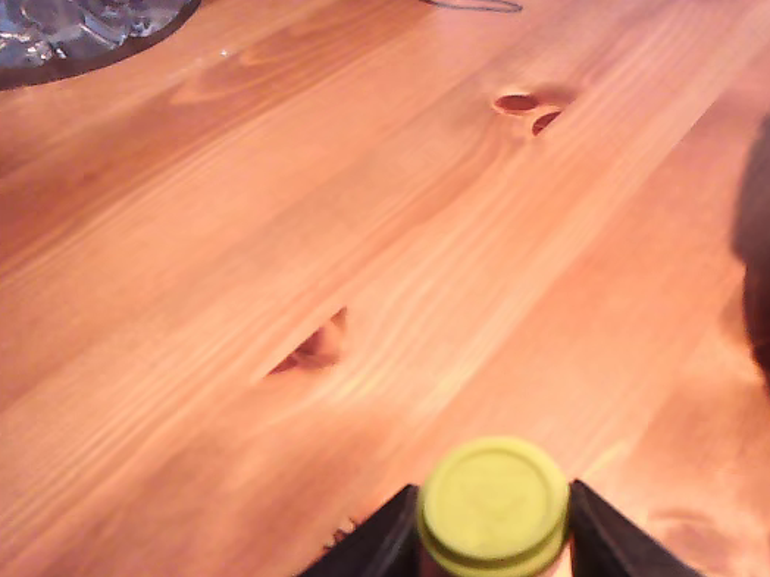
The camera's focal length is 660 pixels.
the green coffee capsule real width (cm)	3
